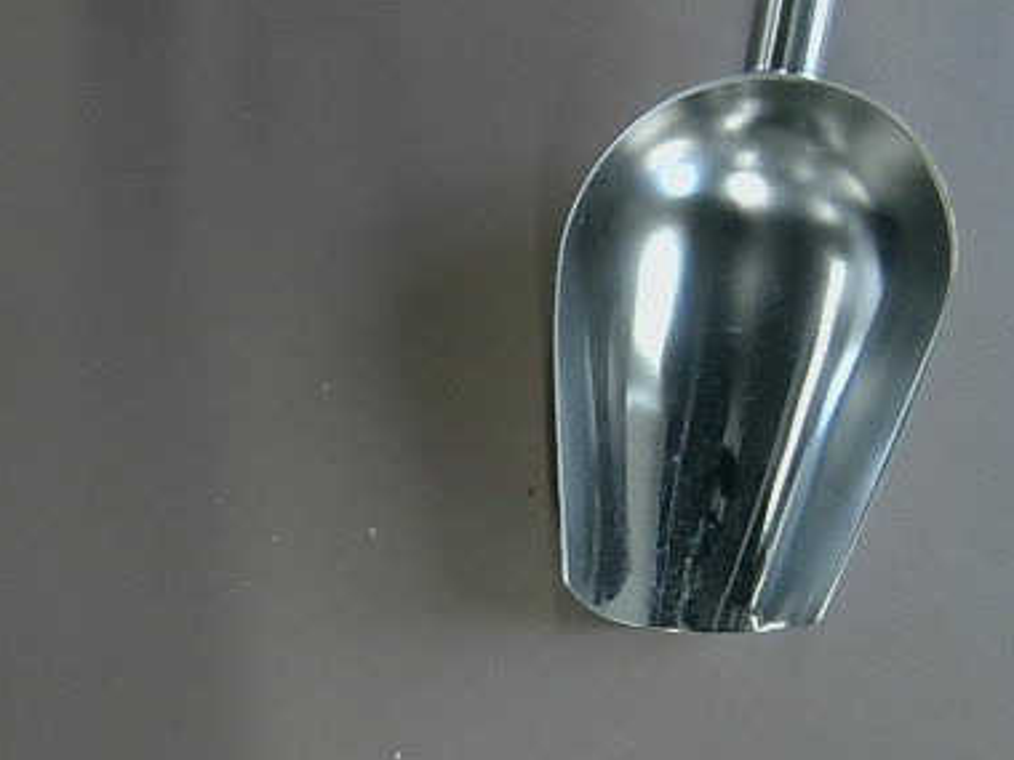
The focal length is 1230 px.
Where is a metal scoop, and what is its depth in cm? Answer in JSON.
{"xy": [759, 257], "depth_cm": 31.5}
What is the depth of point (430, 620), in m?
0.346
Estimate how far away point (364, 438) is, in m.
0.344
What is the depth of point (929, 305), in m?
0.306
